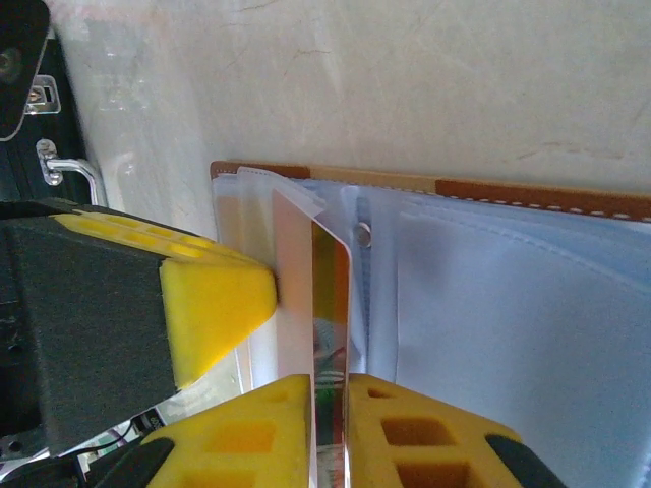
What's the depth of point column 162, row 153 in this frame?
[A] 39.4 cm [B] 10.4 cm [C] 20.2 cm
[C] 20.2 cm

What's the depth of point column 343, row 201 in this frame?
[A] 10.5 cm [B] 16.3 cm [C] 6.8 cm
[A] 10.5 cm

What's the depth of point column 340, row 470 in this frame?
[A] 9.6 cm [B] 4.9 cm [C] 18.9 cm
[A] 9.6 cm

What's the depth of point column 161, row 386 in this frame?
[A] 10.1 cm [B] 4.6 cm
[A] 10.1 cm

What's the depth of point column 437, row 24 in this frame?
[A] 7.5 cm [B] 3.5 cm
[A] 7.5 cm

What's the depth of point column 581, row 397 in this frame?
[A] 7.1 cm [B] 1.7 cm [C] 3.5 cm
[A] 7.1 cm

